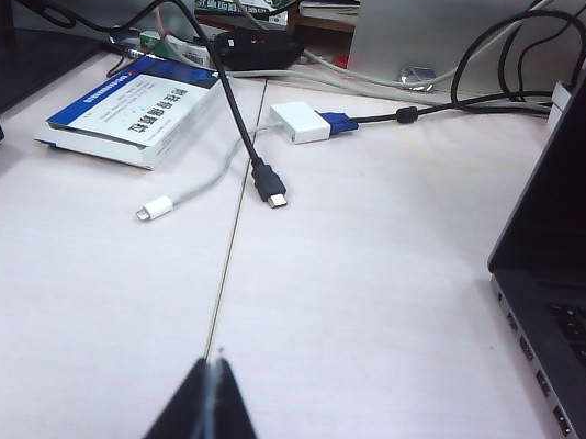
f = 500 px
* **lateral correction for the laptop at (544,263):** right
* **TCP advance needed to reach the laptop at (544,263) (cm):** 19
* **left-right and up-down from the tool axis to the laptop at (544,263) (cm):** right by 19, then down by 13
